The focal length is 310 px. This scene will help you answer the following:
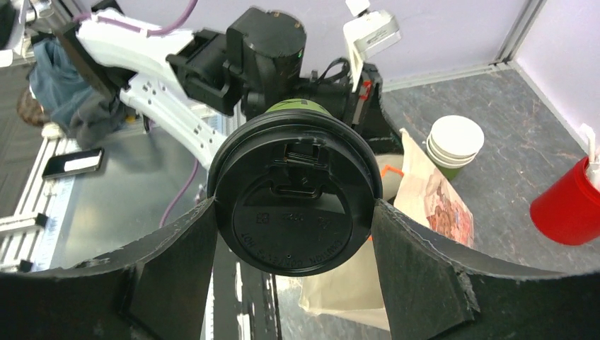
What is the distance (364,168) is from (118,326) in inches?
4.24

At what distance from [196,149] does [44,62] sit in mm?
540

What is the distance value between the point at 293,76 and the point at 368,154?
17.2 cm

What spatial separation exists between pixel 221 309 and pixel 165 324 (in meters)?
0.527

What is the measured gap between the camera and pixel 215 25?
0.683m

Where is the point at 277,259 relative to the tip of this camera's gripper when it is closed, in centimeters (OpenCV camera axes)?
(-0.9, 2.8, 0.6)

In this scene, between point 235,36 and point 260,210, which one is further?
point 235,36

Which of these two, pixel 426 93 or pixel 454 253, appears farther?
pixel 426 93

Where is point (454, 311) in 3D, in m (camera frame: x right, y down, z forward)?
(0.036, 0.032, 0.069)

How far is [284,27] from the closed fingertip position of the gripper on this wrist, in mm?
187

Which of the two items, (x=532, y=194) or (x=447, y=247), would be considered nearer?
(x=447, y=247)

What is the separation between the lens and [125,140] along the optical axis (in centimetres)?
80.9

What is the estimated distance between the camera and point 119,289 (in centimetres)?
6.4

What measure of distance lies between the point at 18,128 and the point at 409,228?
115.7 centimetres

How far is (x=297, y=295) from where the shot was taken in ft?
1.841

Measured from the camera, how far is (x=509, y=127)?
714 millimetres

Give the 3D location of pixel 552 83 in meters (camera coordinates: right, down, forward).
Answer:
(0.619, -0.214, 0.739)

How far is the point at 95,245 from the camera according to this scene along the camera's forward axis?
0.652 metres

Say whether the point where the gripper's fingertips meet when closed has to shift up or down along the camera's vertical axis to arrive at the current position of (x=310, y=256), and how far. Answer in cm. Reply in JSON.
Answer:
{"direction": "down", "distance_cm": 2.6}

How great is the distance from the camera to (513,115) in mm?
731

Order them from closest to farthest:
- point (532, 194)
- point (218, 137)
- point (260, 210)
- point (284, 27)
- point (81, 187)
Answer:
point (260, 210), point (284, 27), point (218, 137), point (532, 194), point (81, 187)

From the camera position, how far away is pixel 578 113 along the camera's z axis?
2.252ft

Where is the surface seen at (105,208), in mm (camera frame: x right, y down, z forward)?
(-445, 87, 701)

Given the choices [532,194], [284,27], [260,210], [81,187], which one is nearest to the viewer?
[260,210]

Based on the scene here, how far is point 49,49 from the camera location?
0.753 m

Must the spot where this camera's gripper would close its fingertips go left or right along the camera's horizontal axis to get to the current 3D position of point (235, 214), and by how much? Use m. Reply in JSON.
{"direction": "left", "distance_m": 0.028}

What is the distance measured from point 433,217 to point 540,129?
1.726ft
